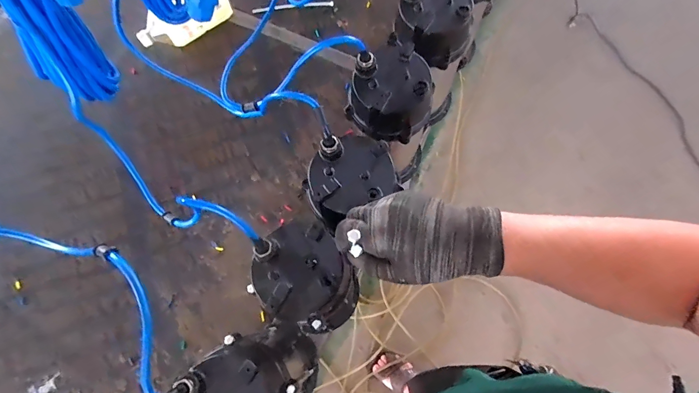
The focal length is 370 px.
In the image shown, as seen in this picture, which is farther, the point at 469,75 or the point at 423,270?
the point at 469,75

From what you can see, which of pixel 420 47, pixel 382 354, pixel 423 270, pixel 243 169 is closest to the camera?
pixel 423 270

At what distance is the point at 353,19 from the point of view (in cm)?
86.0

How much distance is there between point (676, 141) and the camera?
5.183 ft

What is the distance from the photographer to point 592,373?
126.8 cm

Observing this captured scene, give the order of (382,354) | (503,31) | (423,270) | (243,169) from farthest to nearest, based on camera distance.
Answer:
(503,31) → (382,354) → (243,169) → (423,270)

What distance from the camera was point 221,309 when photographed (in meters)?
0.665

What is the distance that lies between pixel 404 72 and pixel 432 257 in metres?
0.288

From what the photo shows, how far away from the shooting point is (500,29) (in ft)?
5.666

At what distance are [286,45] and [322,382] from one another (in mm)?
1121

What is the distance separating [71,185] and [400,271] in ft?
2.493

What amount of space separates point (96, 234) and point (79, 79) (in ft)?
1.343

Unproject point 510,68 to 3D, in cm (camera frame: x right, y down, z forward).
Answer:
(75.0, -59.6, 170.9)

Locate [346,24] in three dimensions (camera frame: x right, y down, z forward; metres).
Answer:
(-0.006, -0.403, 0.859)

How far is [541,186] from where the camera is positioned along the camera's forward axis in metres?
1.737

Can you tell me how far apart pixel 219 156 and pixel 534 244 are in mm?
619

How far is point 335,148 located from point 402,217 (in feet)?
0.538

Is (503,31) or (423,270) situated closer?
(423,270)

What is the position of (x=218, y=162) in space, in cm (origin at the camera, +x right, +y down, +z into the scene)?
(-27.0, -7.1, 75.6)

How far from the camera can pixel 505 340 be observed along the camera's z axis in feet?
4.556

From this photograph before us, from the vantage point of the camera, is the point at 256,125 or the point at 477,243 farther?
the point at 256,125

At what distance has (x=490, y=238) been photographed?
0.343 metres

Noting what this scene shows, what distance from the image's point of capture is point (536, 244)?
1.182 ft
